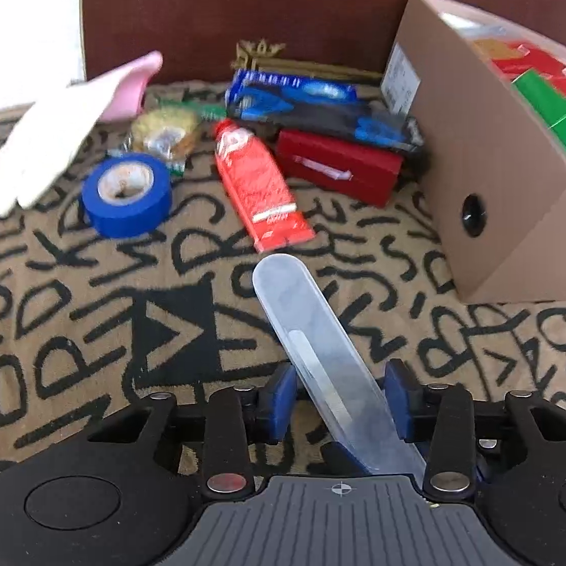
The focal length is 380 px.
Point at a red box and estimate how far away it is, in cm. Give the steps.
Location: (340, 167)
Endpoints: (274, 147), (396, 183)
Apparent size = sqrt((396 - 274)^2 + (183 - 147)^2) = 127 px
Actual size ≈ 8.5 cm
Distance = focal length * actual size / apparent size = 380 * 8.5 / 127 = 25.4 cm
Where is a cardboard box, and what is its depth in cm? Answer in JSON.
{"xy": [501, 200], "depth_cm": 19.2}
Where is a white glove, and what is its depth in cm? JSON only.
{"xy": [42, 150], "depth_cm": 18.3}
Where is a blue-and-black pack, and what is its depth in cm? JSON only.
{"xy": [318, 108], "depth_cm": 24.7}
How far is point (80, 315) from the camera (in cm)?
16.6
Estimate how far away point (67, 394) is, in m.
0.143
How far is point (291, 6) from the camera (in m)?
0.282
